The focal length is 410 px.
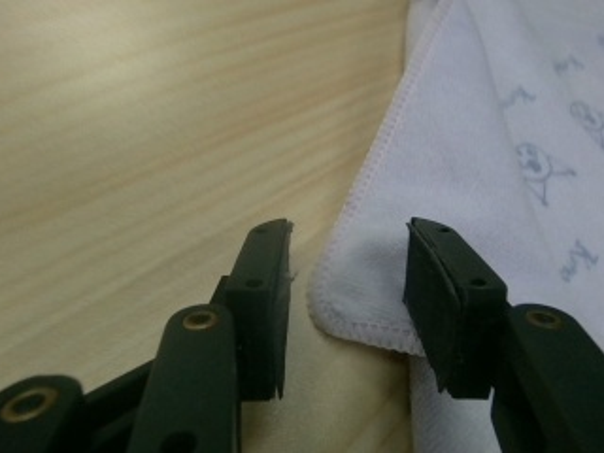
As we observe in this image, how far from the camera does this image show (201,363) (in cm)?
6.0

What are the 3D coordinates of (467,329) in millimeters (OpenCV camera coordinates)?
(29, 18, 72)

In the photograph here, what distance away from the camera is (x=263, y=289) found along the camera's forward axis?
0.239 ft

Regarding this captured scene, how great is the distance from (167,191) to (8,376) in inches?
2.51

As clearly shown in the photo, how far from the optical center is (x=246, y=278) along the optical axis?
0.077m

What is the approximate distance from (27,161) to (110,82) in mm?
42

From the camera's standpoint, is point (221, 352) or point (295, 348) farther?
point (295, 348)

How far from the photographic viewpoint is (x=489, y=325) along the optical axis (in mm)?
71

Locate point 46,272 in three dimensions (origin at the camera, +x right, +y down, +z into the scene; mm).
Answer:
(-69, 12, 111)

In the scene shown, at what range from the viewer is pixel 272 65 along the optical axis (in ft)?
0.569

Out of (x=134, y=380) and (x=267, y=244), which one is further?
(x=267, y=244)

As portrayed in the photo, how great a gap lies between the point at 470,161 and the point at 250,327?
0.110m

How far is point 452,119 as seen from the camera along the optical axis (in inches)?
6.30

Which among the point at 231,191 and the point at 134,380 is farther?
the point at 231,191

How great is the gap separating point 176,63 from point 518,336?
0.152 metres

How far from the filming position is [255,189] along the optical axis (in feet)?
0.460

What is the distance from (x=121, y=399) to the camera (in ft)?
0.212

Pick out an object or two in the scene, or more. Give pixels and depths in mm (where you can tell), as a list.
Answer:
- white towel (514,161)
- pale wood-grain desk (99,142): 135 mm
